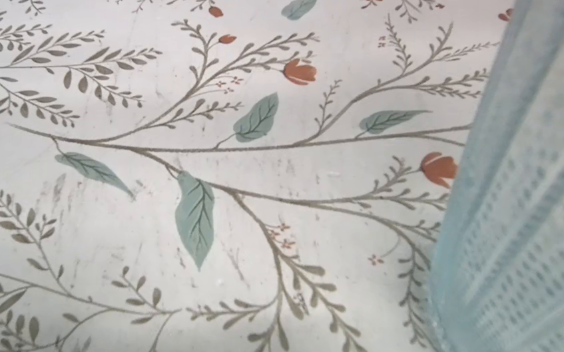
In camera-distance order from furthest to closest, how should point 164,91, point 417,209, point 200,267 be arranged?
1. point 164,91
2. point 417,209
3. point 200,267

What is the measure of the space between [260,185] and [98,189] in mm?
65

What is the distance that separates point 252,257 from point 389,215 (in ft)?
0.178

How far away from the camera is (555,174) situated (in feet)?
0.263

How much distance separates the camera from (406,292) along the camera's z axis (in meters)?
0.161

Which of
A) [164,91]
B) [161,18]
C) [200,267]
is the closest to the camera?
[200,267]

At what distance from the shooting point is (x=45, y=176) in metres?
0.172

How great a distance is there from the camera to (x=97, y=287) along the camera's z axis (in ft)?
0.486

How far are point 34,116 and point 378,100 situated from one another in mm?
157

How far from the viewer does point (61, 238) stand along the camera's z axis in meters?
0.157

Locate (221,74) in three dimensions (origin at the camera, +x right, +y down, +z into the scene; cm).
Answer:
(-3.0, -4.6, 21.4)

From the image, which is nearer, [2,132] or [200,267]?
[200,267]

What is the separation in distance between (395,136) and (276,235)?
6.9 centimetres

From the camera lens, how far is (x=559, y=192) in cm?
8.1

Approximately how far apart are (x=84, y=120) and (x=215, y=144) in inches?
2.43

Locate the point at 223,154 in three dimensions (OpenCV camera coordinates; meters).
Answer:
(-0.026, -0.009, 0.186)

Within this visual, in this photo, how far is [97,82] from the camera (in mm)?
205

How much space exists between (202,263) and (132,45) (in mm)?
123

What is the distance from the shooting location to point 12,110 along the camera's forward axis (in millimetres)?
191

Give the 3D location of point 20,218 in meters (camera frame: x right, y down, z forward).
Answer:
(-0.102, 0.016, 0.160)

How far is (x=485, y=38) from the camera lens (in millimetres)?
241

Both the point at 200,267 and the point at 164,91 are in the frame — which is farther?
the point at 164,91

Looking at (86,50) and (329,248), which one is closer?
(329,248)
